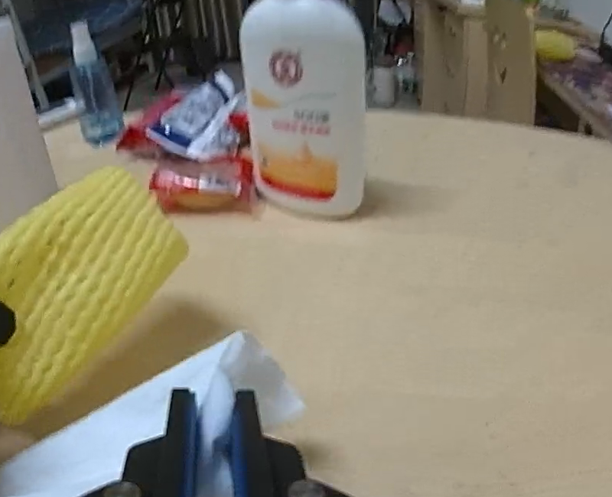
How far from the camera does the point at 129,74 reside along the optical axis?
10.583 feet

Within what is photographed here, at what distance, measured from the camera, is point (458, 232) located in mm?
308

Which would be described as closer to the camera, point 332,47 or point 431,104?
point 332,47

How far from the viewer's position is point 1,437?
174mm

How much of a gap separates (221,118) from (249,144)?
0.03m

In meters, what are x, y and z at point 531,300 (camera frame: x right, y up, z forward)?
(0.135, -0.028, 0.255)

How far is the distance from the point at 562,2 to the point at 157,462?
2.21 meters

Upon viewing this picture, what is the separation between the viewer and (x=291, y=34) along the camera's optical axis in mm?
248

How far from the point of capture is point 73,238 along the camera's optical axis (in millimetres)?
169

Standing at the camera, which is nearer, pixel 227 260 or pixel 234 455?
pixel 234 455

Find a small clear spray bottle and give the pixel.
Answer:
(93, 91)

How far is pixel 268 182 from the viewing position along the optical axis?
1.046 feet

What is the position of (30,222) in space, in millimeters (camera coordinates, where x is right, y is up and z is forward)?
(-107, 12, 161)

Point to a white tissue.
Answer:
(125, 433)

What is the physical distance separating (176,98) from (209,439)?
386 millimetres

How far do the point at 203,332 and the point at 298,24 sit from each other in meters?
0.18

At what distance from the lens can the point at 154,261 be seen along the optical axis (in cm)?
18.9

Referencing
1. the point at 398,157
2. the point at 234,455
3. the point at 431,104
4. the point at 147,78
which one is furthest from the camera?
the point at 147,78

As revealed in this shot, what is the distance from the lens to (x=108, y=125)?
443mm
